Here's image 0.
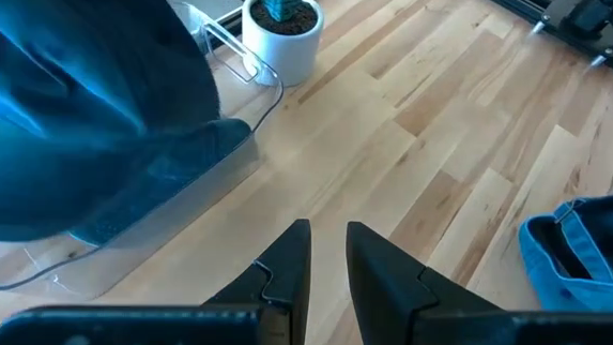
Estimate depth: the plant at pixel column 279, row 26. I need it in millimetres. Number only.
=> 395
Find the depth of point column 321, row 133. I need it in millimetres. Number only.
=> 415
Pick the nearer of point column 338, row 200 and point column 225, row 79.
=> point column 338, row 200
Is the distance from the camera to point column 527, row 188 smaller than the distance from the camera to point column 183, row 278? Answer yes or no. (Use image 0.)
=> No.
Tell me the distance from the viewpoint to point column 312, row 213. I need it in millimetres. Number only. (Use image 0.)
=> 360
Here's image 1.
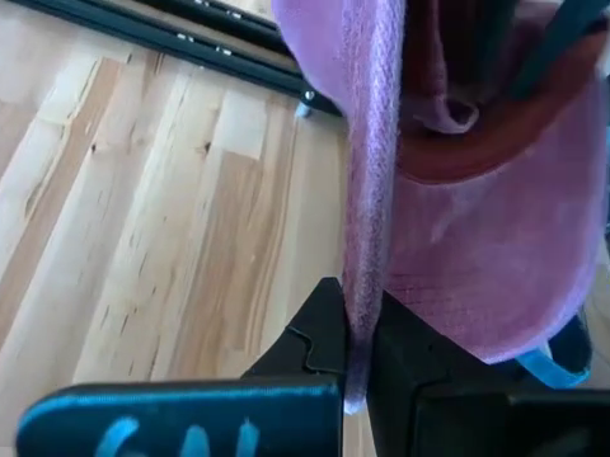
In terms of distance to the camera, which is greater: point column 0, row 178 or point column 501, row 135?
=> point column 0, row 178
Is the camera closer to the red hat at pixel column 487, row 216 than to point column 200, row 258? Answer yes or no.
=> Yes.
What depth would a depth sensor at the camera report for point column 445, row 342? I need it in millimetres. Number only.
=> 71
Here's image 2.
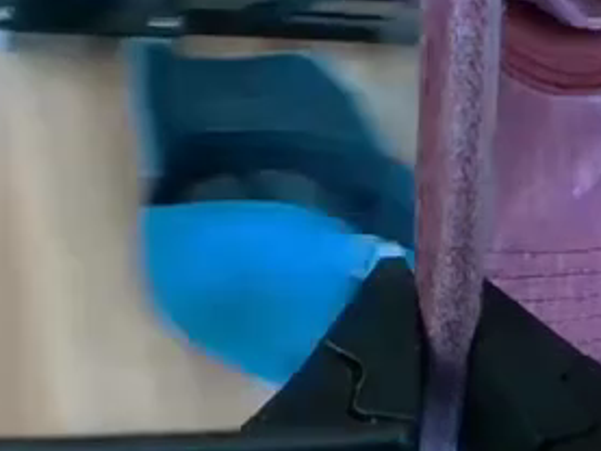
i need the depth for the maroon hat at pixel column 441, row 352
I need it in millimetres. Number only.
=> 81
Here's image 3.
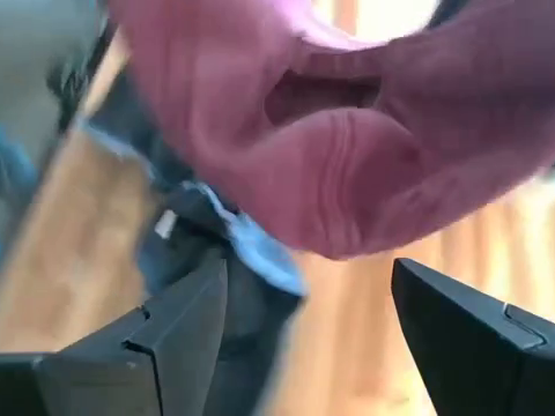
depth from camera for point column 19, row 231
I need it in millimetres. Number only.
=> 484
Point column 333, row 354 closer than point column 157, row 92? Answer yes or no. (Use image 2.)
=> Yes.
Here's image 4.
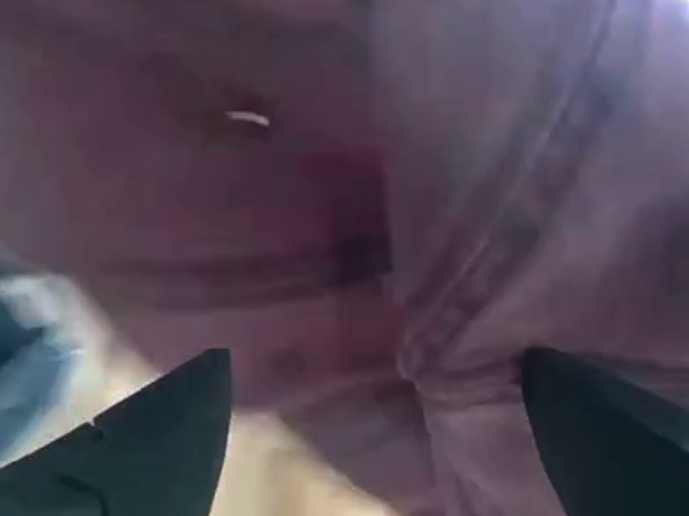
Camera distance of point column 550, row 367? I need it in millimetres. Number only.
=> 96
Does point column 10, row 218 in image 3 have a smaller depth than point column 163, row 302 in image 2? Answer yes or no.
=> No.
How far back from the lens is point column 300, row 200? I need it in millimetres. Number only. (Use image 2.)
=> 471
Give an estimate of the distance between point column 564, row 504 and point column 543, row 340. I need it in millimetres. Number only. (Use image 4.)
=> 29
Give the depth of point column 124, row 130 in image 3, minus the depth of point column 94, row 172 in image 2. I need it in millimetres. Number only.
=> 96
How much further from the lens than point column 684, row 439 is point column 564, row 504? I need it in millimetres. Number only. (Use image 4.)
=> 23
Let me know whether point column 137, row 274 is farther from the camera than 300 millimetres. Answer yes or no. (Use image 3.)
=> Yes.
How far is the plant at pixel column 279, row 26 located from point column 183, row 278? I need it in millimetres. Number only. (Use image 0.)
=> 286
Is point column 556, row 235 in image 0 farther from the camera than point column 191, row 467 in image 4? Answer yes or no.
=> Yes.
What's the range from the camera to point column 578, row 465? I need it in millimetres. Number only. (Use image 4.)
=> 87
